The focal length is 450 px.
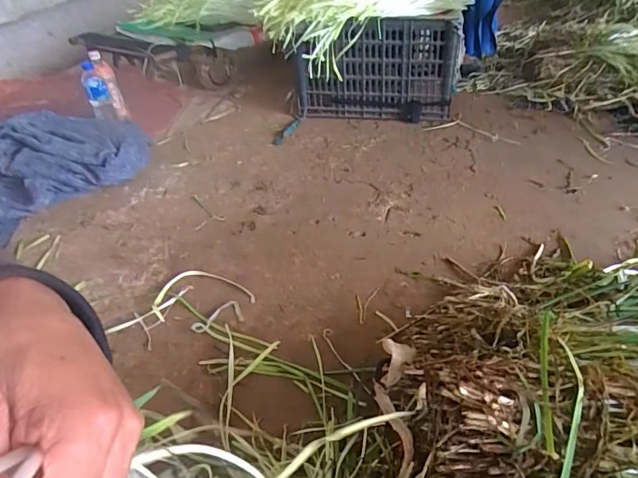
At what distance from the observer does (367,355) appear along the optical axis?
723mm

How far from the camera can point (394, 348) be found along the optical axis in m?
0.57

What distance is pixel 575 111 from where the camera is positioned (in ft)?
4.72

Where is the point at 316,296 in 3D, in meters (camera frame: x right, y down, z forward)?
(-0.002, 0.109, 0.853)

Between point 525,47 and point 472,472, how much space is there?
1.97 metres

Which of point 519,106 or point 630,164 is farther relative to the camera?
point 519,106

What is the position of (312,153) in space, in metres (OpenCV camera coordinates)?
(-0.014, -0.243, 1.333)

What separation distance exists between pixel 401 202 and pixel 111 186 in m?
0.74

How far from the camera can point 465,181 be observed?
1.16m

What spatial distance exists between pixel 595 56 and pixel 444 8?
2.030 ft

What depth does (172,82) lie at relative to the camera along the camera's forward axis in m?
1.87

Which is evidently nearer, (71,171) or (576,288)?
(576,288)

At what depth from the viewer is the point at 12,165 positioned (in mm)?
1225

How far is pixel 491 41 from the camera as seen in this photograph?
66.24 inches

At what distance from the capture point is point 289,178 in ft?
4.07

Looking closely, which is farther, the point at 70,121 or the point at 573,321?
the point at 70,121

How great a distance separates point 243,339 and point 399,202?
51.6cm

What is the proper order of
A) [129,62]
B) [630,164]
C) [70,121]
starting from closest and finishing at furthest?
[630,164]
[70,121]
[129,62]

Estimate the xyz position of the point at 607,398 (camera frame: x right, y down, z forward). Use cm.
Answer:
(29.7, 16.4, 42.7)

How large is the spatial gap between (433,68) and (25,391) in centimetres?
145.0

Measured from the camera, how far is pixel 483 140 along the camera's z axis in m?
1.33

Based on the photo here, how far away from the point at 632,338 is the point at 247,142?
115.9 centimetres

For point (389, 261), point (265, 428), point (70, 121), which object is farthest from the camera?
point (70, 121)
